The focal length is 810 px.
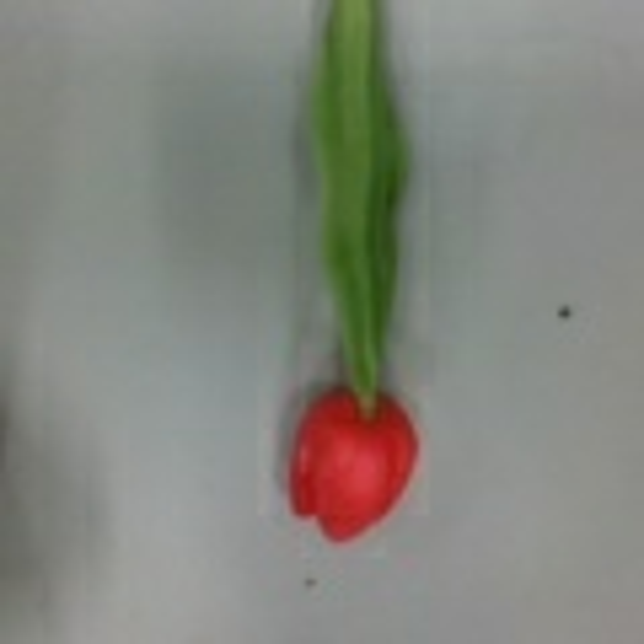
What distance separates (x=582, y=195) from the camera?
0.710ft

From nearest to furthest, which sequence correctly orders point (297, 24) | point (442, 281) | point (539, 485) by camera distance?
point (297, 24) < point (442, 281) < point (539, 485)

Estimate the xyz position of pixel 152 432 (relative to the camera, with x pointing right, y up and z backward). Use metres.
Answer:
(-0.059, -0.026, -0.248)

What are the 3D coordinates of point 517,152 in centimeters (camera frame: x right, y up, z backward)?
(4.4, 5.1, -21.2)

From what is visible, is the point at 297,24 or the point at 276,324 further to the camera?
the point at 276,324

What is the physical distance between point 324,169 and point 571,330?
8.7cm

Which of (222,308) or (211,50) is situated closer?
(211,50)

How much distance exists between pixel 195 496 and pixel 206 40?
5.33 inches

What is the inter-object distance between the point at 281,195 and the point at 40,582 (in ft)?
0.51

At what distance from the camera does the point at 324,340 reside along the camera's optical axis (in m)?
0.23

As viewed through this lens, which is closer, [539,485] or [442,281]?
[442,281]

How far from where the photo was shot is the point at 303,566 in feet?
0.88

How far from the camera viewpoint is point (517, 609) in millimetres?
273

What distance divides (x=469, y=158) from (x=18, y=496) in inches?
6.77

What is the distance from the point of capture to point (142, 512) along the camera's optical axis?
0.854 ft

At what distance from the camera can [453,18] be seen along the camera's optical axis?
0.20m

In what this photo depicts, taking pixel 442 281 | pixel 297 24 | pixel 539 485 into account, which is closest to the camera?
pixel 297 24

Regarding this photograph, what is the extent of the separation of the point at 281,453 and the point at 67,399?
66mm

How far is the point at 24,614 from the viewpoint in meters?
0.28

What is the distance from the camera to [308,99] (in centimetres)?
20.7

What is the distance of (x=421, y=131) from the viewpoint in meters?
0.21

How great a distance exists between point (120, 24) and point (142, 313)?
3.00 inches

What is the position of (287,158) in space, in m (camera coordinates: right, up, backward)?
(-0.016, 0.050, -0.214)
